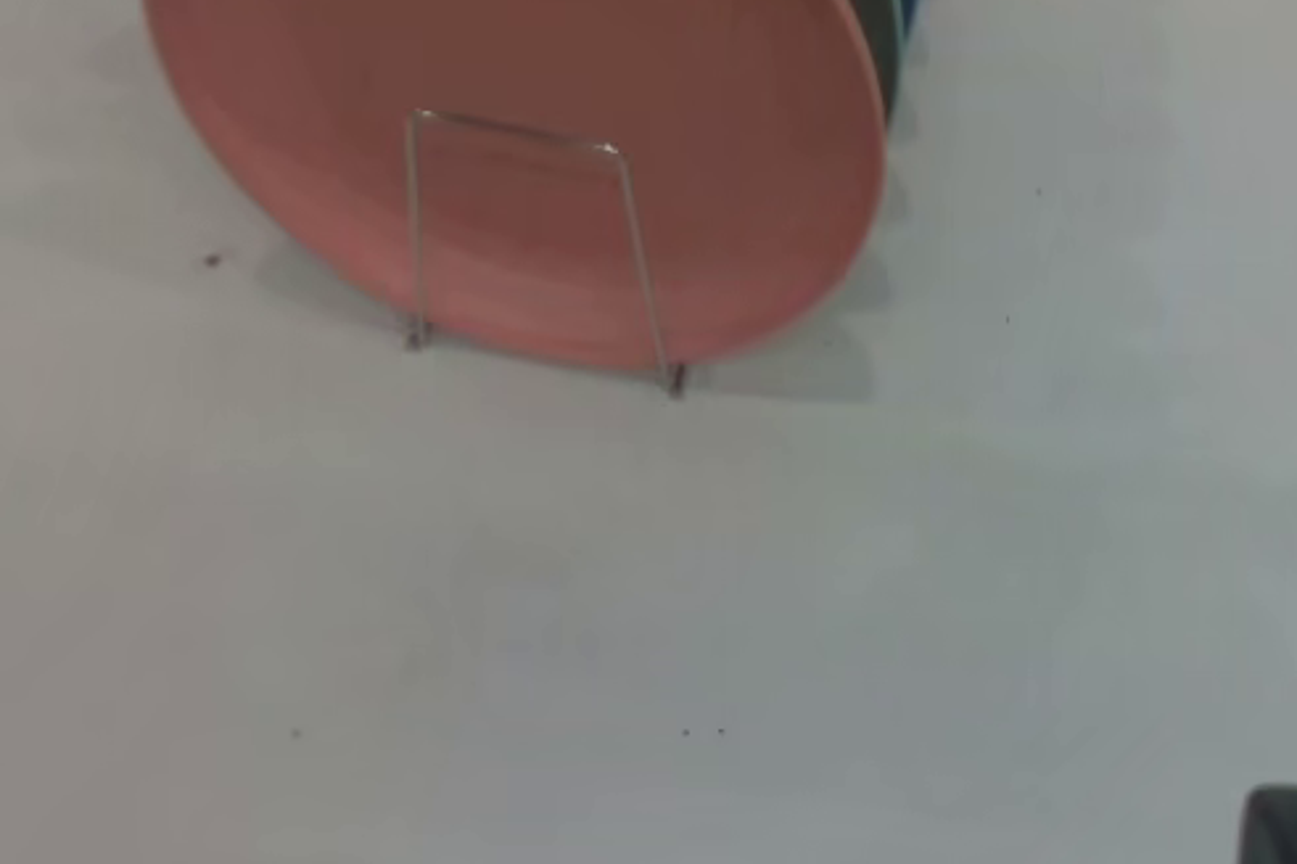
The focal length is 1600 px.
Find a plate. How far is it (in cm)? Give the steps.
Location: (585, 17)
Edge pixels: (194, 125), (886, 125)
Size in pixels = 886 - 194 = 692 px
Real size ≈ 19.9 cm
Depth = focal length × real size / size in pixels = 1600 × 19.9 / 692 = 46.0 cm
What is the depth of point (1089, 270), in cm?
54.8
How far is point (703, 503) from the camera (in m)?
0.49
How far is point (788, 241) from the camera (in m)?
0.48
